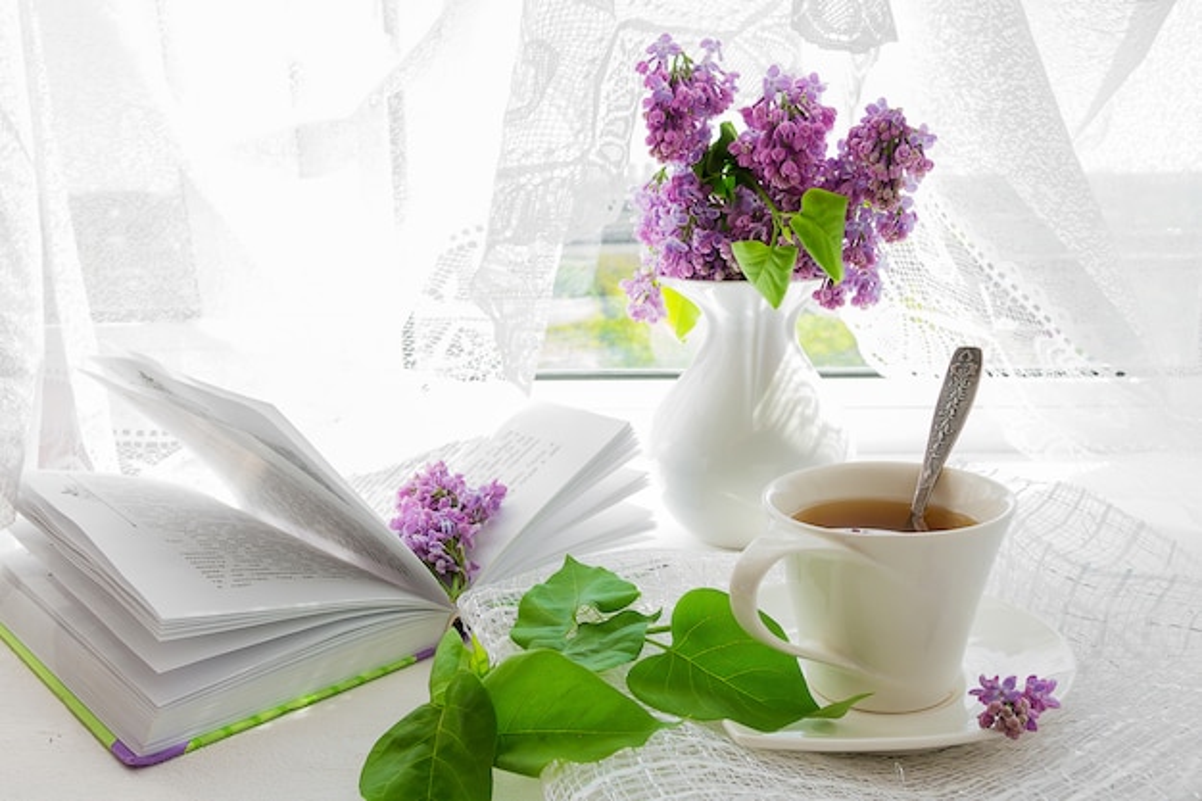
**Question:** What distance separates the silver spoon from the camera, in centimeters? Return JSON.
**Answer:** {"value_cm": 81.6}

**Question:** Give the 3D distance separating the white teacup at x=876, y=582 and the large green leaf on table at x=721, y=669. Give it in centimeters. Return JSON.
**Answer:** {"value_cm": 7.0}

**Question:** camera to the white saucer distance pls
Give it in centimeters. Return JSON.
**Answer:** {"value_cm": 76.6}

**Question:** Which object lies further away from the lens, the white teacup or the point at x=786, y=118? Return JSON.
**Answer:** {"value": "point at x=786, y=118"}

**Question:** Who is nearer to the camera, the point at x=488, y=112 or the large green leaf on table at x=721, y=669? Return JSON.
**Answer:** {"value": "large green leaf on table at x=721, y=669"}

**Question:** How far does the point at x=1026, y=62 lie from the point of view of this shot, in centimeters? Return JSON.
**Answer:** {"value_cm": 93.5}

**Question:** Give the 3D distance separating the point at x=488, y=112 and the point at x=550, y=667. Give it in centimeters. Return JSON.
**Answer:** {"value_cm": 36.4}

